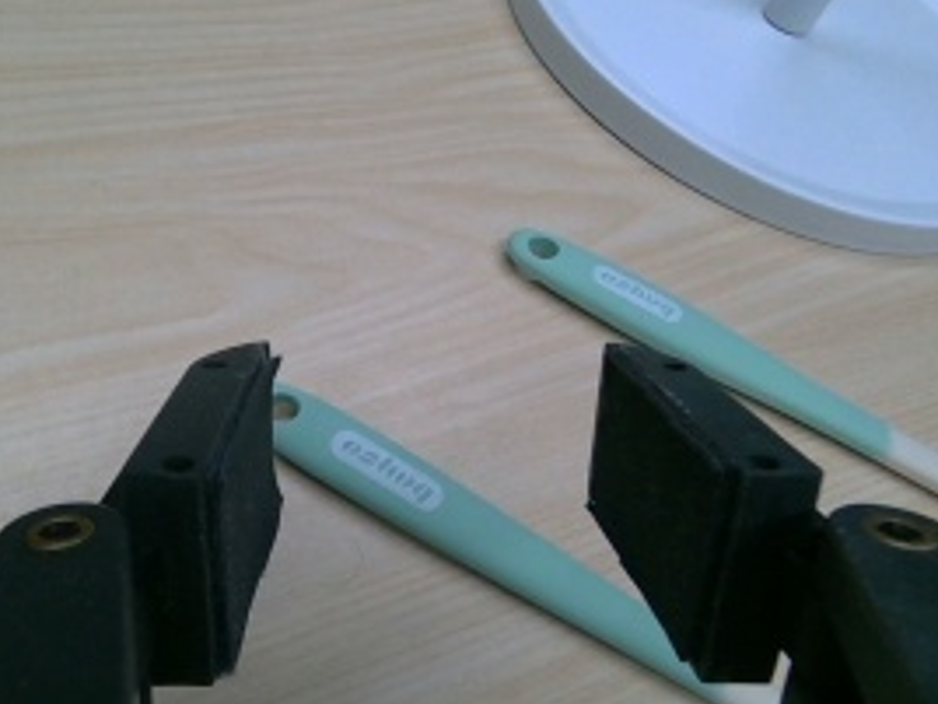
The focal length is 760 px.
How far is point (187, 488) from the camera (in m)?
0.076
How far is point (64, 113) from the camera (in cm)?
19.1
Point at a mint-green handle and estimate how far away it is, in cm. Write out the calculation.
Position in the image: (617, 295)
Edge pixels: (507, 243), (886, 432)
Size in the image = sqrt((886 - 507)^2 + (432 - 243)^2) = 424 px
Real size: about 10.5 cm
Distance = focal length * real size / size in the image = 760 * 10.5 / 424 = 18.8 cm
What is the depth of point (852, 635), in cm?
6.6
